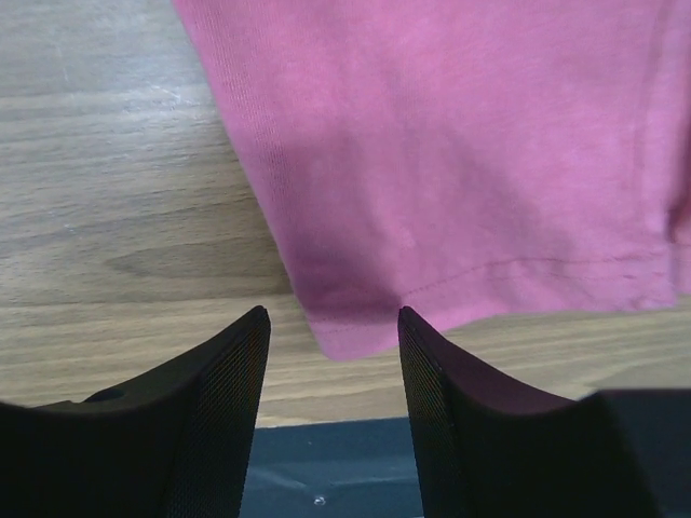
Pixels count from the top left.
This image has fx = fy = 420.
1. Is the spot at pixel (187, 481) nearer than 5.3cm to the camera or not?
No.
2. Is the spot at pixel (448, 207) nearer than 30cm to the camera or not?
Yes.
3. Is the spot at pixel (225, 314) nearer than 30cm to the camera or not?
Yes.
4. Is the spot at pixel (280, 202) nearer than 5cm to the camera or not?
No.
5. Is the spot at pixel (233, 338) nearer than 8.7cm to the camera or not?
No.
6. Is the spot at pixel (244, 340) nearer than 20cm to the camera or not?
Yes.
